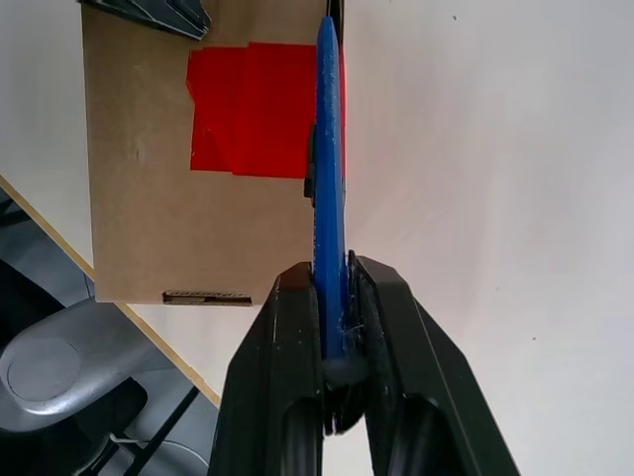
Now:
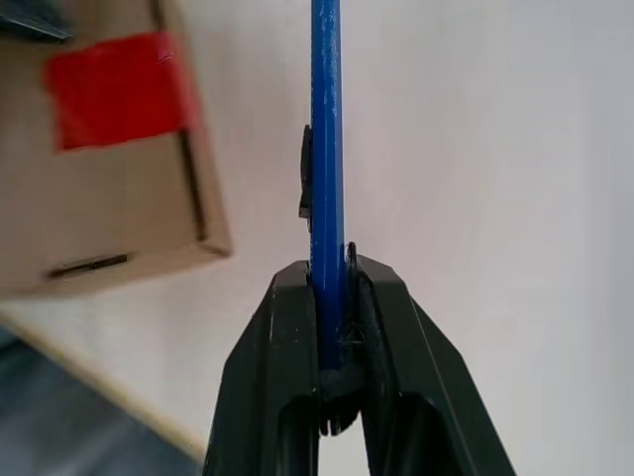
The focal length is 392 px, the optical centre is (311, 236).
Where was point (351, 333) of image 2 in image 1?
on the gripper
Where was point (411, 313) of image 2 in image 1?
on the gripper
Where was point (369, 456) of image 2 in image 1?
on the gripper
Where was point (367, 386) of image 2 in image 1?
on the gripper
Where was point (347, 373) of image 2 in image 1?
on the gripper
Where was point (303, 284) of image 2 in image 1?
on the gripper
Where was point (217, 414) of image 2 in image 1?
on the gripper
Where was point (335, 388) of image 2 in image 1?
on the gripper
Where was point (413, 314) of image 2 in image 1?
on the gripper
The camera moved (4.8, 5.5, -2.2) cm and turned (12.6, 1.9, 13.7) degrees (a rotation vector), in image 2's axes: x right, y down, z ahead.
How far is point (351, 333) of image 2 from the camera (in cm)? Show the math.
Match in image 1: it moves with the camera, so can't triangulate
Estimated depth ≈ 7.6 cm
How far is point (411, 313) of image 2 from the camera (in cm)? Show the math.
Match in image 1: it moves with the camera, so can't triangulate
Estimated depth ≈ 6.8 cm
